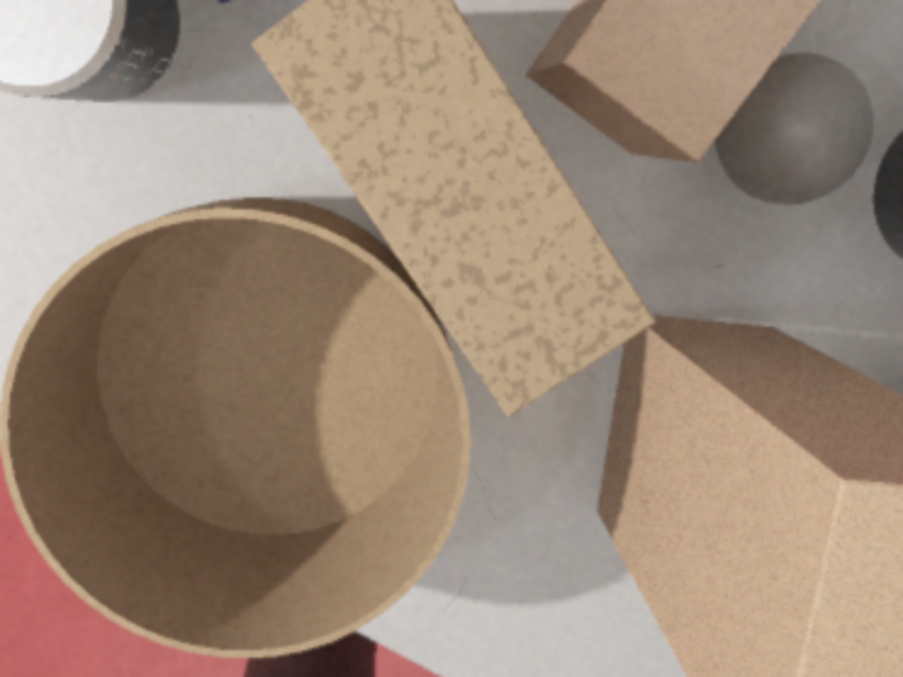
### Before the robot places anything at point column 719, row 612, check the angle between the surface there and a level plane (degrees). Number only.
90

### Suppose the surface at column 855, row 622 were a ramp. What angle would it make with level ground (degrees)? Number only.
0

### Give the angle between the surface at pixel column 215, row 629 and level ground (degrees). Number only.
90

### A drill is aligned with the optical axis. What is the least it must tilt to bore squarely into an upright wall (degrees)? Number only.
77

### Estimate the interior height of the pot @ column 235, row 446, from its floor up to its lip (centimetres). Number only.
11.4

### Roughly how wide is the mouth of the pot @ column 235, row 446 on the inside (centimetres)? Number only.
18.3

